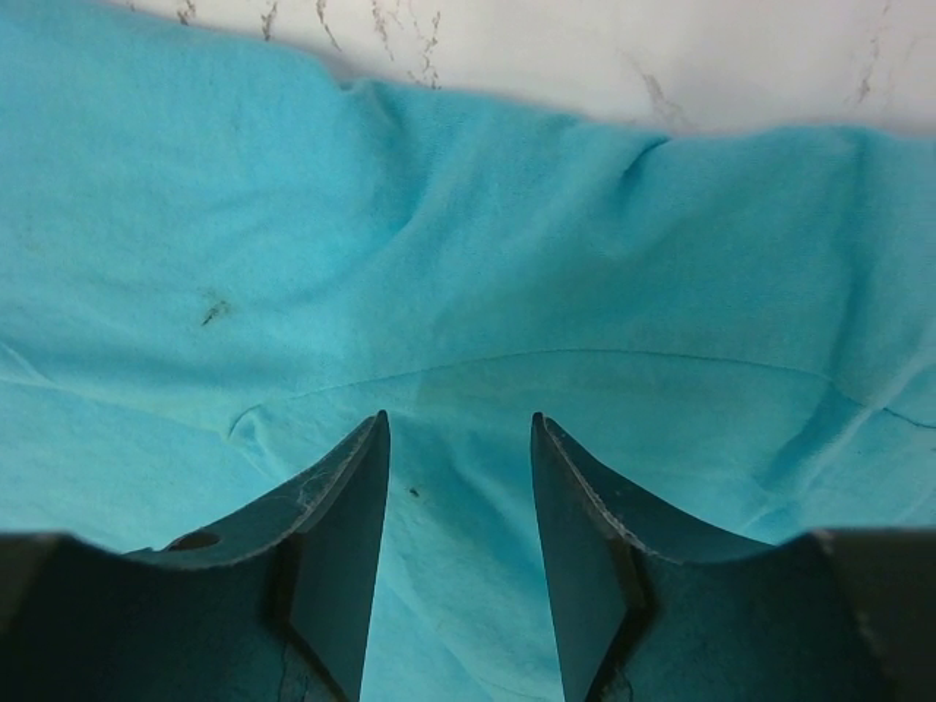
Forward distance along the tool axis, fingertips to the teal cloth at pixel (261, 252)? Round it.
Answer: 5 centimeters
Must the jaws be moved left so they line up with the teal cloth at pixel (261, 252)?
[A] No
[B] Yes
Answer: [B] Yes
